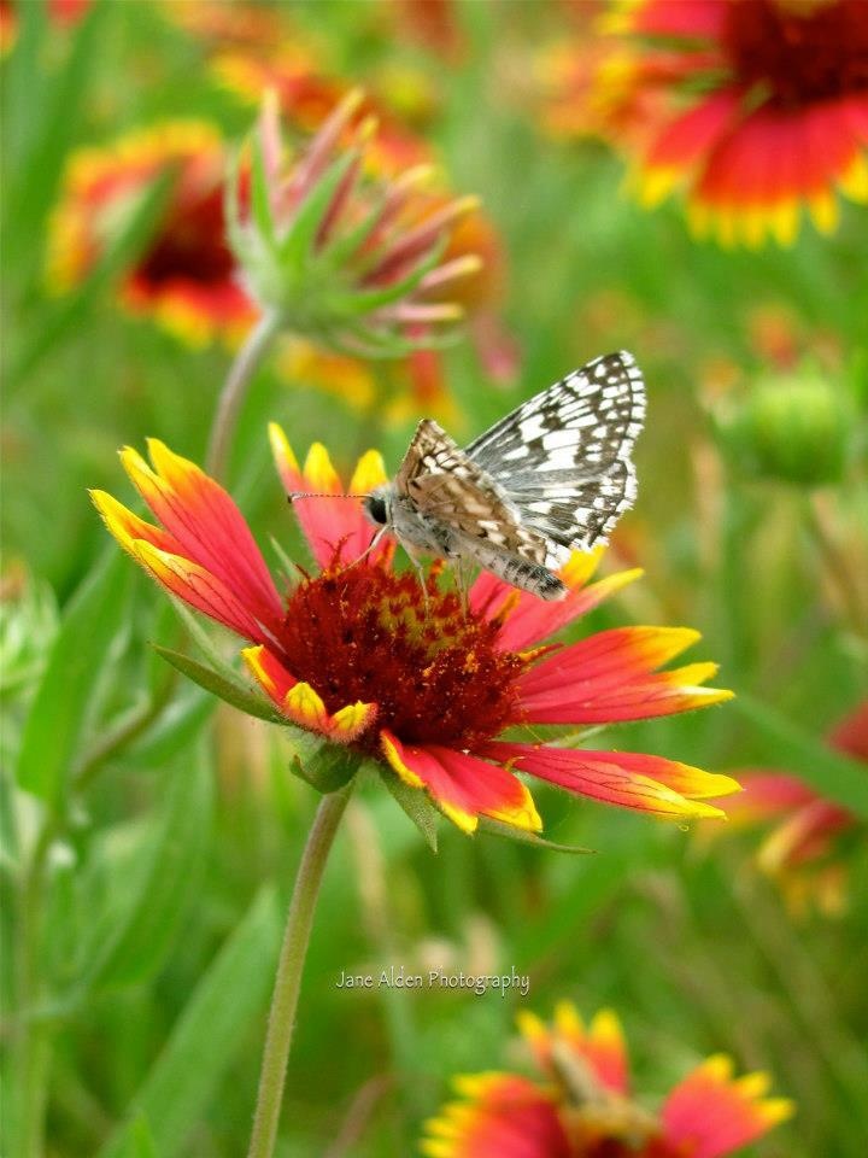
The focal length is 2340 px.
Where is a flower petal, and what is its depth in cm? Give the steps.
Location: (620, 777)
Edge pixels: (485, 750), (735, 789)
Apparent size = sqrt((735 - 485)^2 + (789 - 750)^2) = 253 px
Physical size: about 1.7 cm
Depth = focal length * physical size / apparent size = 2340 * 1.7 / 253 = 15.7 cm
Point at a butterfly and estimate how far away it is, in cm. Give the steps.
Location: (522, 480)
Edge pixels: (402, 545), (643, 417)
Apparent size = sqrt((643 - 402)^2 + (545 - 417)^2) = 273 px
Physical size: about 2.0 cm
Depth = focal length * physical size / apparent size = 2340 * 2.0 / 273 = 17.1 cm
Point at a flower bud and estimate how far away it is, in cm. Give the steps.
Location: (342, 240)
Edge pixels: (253, 141), (434, 341)
Apparent size = sqrt((434 - 253)^2 + (341 - 141)^2) = 270 px
Physical size: about 2.3 cm
Depth = focal length * physical size / apparent size = 2340 * 2.3 / 270 = 19.9 cm
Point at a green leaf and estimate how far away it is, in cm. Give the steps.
Location: (72, 679)
Edge pixels: (34, 793), (116, 551)
Apparent size = sqrt((116 - 34)^2 + (793 - 551)^2) = 256 px
Physical size: about 1.9 cm
Depth = focal length * physical size / apparent size = 2340 * 1.9 / 256 = 17.4 cm
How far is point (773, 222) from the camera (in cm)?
26.5
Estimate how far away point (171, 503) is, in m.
0.160
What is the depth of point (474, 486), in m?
0.156
